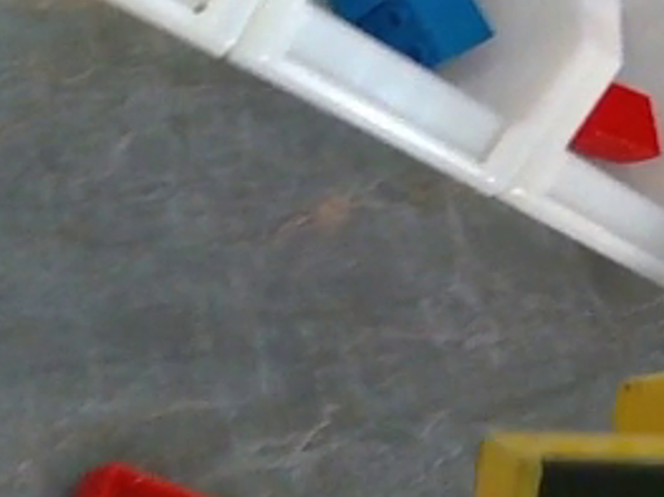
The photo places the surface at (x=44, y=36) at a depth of 0.31 meters.
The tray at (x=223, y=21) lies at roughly 0.31 meters from the camera.
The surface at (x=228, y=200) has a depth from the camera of 0.34 meters.
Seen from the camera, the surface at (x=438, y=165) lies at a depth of 0.36 meters.
